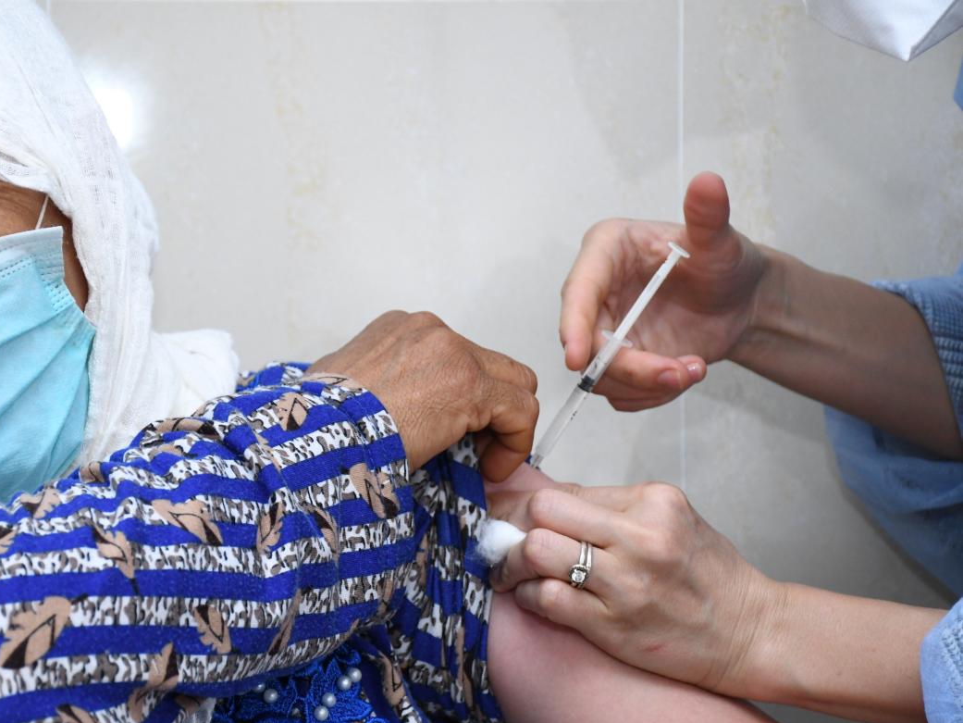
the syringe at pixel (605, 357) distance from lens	63.6 cm
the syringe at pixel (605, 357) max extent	10.8 cm
